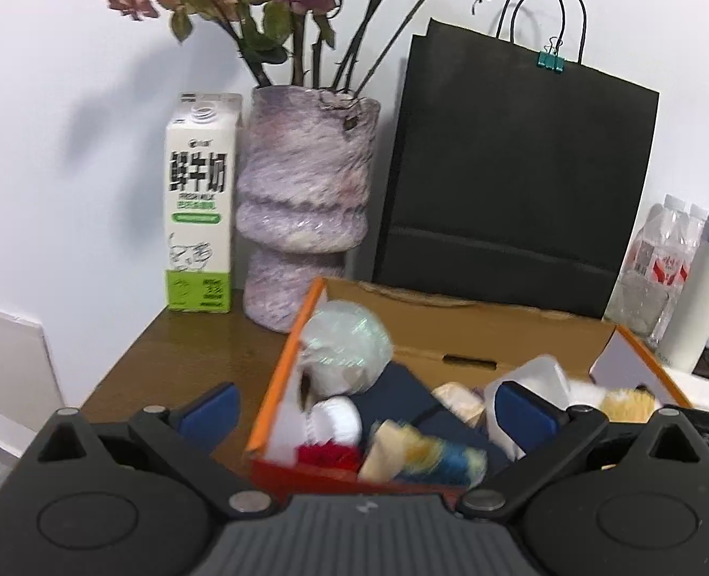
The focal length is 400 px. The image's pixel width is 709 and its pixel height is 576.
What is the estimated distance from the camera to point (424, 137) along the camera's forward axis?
337 millimetres

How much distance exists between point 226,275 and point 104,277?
26.9 centimetres

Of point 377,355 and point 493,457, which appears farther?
point 377,355

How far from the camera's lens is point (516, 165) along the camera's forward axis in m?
0.344

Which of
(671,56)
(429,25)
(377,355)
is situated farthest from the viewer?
(671,56)

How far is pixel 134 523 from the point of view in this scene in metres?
0.048

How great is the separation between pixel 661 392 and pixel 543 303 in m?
0.158

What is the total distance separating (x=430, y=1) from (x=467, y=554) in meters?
0.495

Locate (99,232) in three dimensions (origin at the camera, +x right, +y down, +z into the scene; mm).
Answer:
(-375, -81, 498)

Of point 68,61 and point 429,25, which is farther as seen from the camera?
point 68,61

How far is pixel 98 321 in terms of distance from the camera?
0.560 m

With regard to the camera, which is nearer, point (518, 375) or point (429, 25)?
point (518, 375)

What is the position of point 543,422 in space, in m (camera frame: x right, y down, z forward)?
(0.054, 0.038, 0.100)

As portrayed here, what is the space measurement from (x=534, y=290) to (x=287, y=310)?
25.4 centimetres

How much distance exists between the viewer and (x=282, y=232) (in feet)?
1.151

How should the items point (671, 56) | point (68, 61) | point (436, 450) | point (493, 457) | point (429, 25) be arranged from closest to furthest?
point (436, 450) < point (493, 457) < point (429, 25) < point (671, 56) < point (68, 61)

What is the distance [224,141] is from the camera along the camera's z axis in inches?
13.98

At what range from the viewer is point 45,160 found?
0.455 m

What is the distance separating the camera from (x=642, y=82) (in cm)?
37.8

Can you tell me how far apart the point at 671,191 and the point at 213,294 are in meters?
0.630

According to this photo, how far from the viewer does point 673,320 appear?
38.7 centimetres

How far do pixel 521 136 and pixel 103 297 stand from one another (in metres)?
0.610

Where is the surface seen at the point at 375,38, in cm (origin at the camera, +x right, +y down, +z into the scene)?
(2.2, -28.5, 39.3)
